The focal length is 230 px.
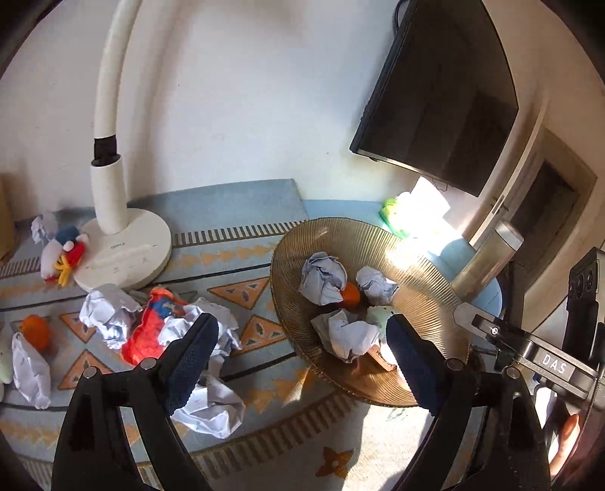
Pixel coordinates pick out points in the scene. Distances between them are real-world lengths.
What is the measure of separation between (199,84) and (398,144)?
34.9 cm

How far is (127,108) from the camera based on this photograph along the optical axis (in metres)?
0.205

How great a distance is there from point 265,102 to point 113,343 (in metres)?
0.376

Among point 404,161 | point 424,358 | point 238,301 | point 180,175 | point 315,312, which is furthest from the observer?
point 404,161

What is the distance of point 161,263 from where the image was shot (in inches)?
9.55

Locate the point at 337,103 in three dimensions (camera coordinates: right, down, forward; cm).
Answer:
(7.0, -27.6, 36.6)

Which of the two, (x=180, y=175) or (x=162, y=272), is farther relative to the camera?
(x=180, y=175)

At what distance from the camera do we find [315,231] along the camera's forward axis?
11.98 inches

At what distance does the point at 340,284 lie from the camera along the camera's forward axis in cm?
26.9

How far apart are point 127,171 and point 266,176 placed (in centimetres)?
24.9

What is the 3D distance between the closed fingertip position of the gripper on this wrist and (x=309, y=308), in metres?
0.157

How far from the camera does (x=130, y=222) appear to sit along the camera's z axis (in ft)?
0.874

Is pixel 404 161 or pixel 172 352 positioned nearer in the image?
pixel 172 352

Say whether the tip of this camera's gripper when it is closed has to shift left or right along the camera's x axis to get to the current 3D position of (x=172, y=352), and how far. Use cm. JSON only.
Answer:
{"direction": "left", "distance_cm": 5.0}

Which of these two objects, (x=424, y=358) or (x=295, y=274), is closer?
(x=424, y=358)

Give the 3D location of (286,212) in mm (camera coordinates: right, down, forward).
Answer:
(-25, -74, 426)

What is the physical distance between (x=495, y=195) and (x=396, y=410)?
73.19 inches

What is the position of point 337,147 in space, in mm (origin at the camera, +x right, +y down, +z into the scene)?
(78, -217, 445)

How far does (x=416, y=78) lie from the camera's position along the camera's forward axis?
0.274 meters

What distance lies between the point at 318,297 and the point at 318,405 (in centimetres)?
12.4

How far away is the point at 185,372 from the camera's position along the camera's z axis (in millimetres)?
75

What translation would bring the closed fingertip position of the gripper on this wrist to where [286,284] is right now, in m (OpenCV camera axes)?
(-0.015, 0.001, 0.124)

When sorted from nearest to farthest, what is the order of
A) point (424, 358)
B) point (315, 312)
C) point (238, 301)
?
point (424, 358), point (238, 301), point (315, 312)

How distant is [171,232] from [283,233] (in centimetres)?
18.1

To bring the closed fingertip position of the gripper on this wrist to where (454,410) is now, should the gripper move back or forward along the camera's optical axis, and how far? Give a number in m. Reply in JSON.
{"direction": "back", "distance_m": 0.085}

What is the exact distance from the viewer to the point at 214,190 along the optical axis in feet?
1.222

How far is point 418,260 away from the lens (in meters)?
0.336
